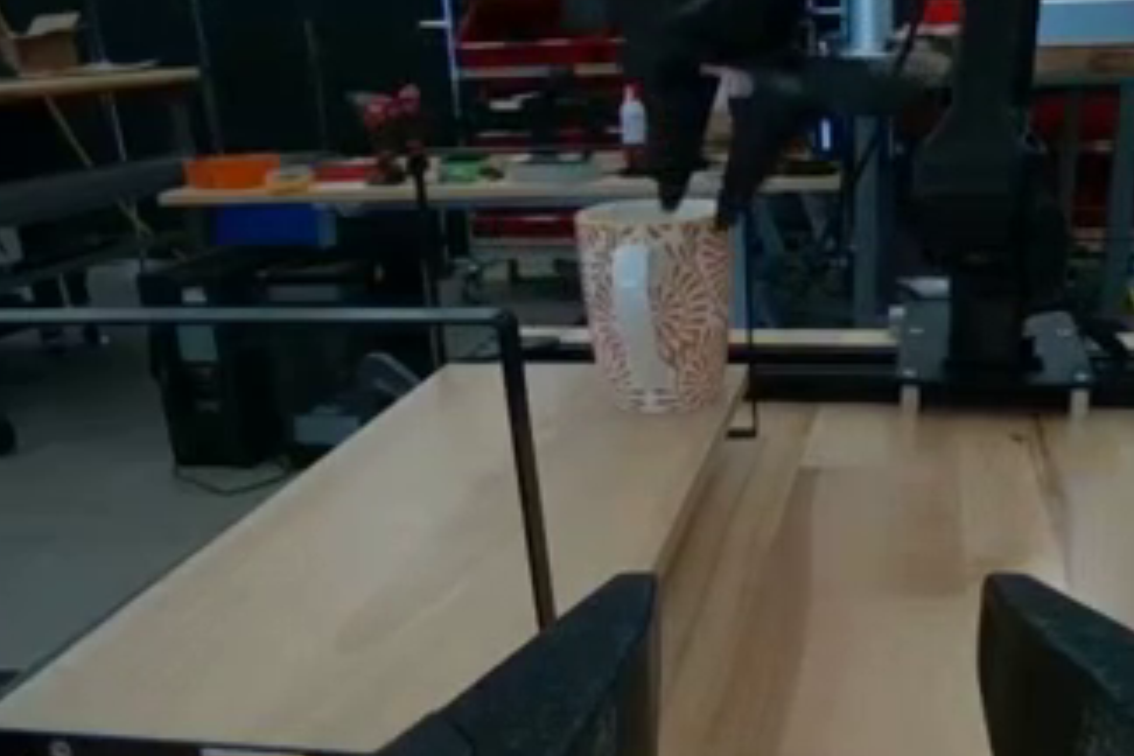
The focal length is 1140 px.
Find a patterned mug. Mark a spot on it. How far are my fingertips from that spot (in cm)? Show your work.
Where the fingertips would meet: at (842, 638), depth ≈ 11.0 cm
Patterned mug: at (652, 253), depth ≈ 57.3 cm
Ahead = object depth - fingertip depth = 57.3 - 11.0 = 46.3 cm
Right of the fingertips ≈ -5.3 cm
Down from the fingertips ≈ -11.3 cm
Straight-line distance = √(ahead² + right² + down²) = √(46.3² + (-5.3)² + (-11.3)²) = 48.0 cm
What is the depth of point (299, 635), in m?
0.408
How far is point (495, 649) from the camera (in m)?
0.393
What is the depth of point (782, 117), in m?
0.533
